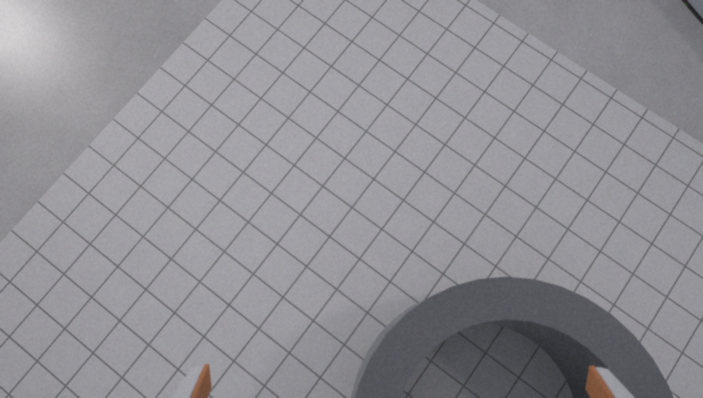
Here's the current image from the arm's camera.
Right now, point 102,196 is 15.9 cm from the gripper tips.
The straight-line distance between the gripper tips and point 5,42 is 23.9 cm.
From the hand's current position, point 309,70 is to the left.
